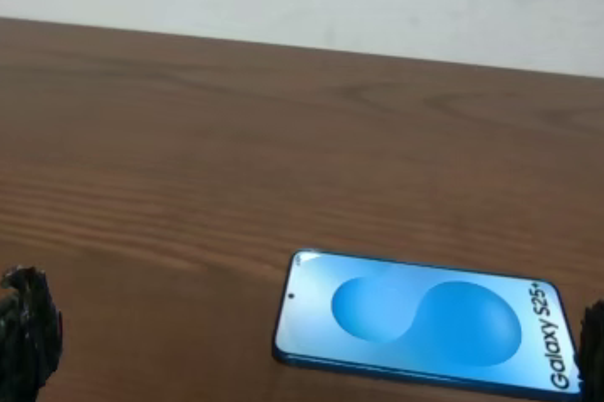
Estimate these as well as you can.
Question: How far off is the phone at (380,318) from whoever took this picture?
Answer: Roughly 0.294 m.

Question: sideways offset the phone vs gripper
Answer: Roughly 0.033 m to the right for the phone.

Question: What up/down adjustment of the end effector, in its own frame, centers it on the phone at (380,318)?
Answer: It's 0.146 m down.

